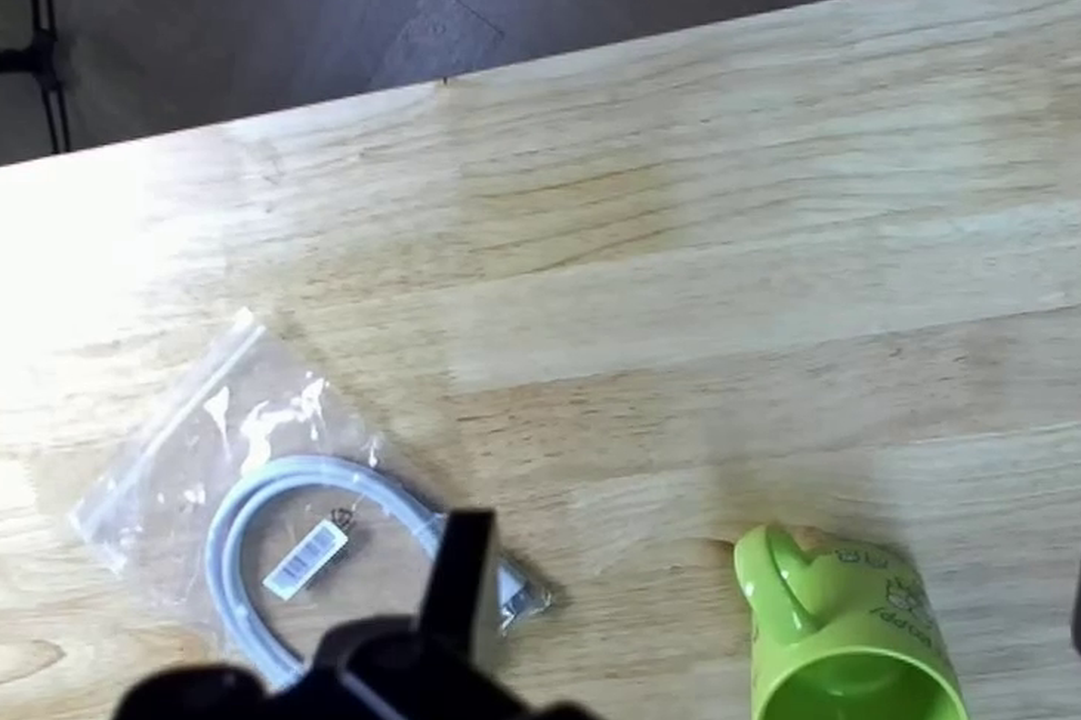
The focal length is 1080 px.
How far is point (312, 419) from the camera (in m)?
0.51
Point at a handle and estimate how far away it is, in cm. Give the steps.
Position in the image: (774, 587)
Edge pixels: (755, 528), (803, 637)
Apparent span = √((803 - 755)² + (637 - 528)²) = 119 px
True span ≈ 4.9 cm
Distance from the camera = focal length · true span / apparent span = 1080 · 4.9 / 119 = 44.5 cm
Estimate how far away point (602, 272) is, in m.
0.48
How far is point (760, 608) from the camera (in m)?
0.44
